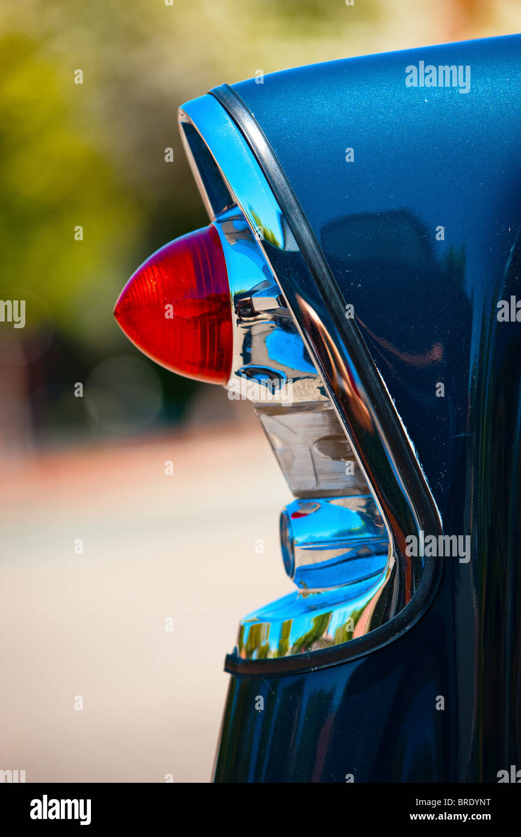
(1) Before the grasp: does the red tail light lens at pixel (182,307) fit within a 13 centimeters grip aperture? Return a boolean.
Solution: true
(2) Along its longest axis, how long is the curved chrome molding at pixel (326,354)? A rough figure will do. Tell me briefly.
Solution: It comes to about 33 centimeters.
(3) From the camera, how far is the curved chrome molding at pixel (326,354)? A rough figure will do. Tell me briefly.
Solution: 72 centimeters.
